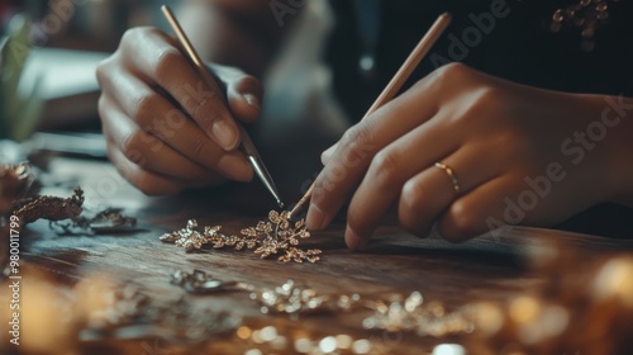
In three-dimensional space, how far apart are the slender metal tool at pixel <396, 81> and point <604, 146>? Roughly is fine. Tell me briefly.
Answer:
Estimated: 4 inches.
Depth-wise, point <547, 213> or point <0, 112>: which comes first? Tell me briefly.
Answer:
Point <547, 213> is the nearer one.
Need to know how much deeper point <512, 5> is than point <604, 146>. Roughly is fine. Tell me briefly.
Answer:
Estimated 5 inches.
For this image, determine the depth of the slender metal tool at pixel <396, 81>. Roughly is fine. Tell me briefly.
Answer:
Approximately 21 inches.
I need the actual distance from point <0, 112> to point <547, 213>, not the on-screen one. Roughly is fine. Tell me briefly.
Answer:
Best guess: 16 inches.
